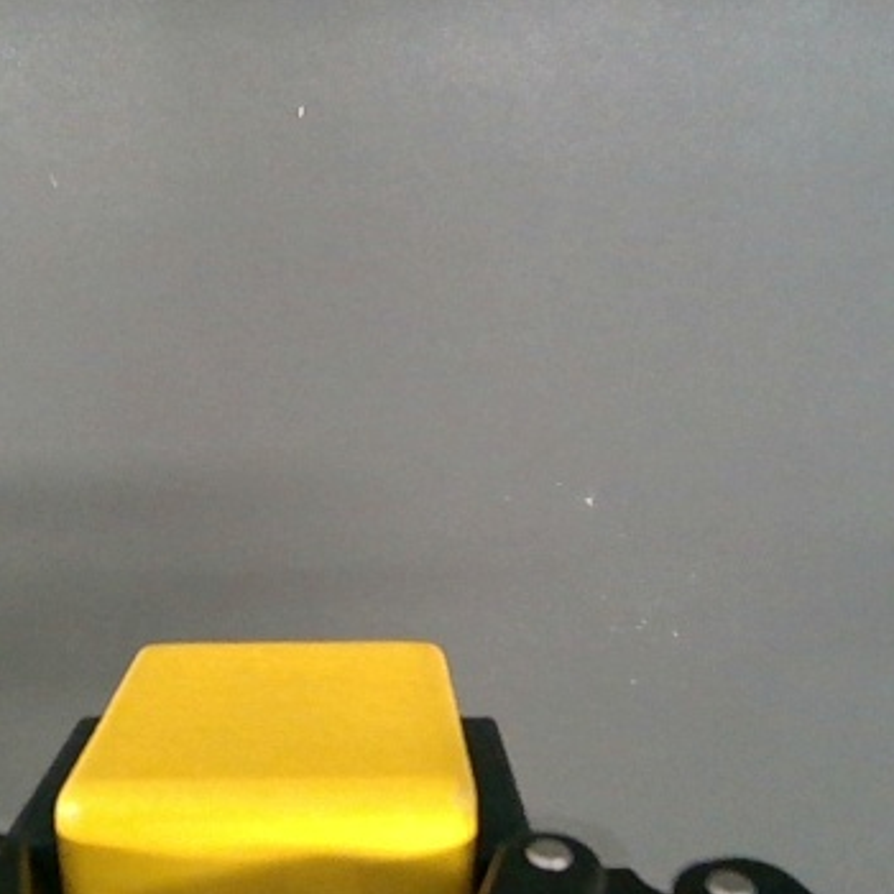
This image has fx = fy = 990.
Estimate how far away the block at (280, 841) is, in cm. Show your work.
Actual size ~ 4.8 cm
Edge pixels: (57, 841), (476, 841)
Size in the image = 476 - 57 = 419 px
Distance from the camera = focal length * actual size / size in the image = 990 * 4.8 / 419 = 11.3 cm
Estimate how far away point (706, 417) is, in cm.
48.1
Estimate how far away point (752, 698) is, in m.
0.515
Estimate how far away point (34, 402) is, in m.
0.491
